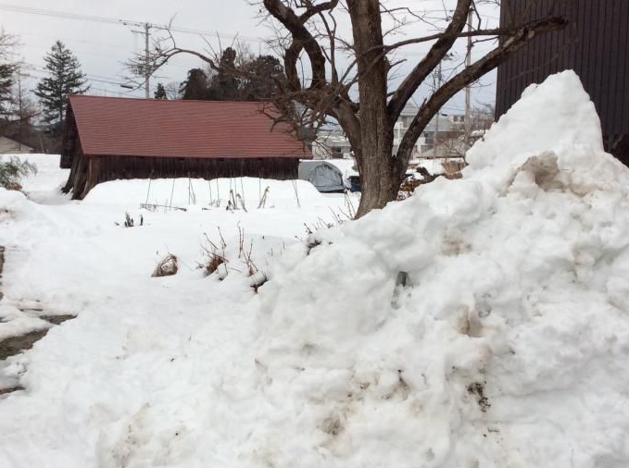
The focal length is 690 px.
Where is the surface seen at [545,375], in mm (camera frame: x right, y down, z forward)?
(1119, 686, 3335)

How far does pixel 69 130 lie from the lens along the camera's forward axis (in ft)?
105

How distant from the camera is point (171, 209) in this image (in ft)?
68.0

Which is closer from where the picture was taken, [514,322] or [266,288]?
[514,322]

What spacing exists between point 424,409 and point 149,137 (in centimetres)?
2657

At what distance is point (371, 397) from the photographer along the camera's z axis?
334cm

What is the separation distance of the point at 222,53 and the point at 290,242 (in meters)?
2.65

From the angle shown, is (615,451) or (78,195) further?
(78,195)

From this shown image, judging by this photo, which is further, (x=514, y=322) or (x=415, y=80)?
(x=415, y=80)

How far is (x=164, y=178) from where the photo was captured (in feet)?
90.4

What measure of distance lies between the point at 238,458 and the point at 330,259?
1240 mm

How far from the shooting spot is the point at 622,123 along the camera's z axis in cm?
777

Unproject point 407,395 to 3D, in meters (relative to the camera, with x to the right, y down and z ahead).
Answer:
(0.45, 0.78, 3.30)

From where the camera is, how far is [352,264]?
3831 millimetres

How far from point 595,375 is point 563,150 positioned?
1479mm

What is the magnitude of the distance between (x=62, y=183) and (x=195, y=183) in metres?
14.9

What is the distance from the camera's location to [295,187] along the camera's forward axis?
84.6ft

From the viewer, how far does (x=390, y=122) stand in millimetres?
7107

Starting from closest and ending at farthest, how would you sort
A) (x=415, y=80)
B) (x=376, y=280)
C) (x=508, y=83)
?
(x=376, y=280) → (x=415, y=80) → (x=508, y=83)

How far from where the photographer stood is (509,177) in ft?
13.7

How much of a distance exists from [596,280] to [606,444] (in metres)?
0.88

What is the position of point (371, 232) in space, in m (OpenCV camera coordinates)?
(0.33, -0.01, 3.92)

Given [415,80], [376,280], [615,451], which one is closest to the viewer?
[615,451]
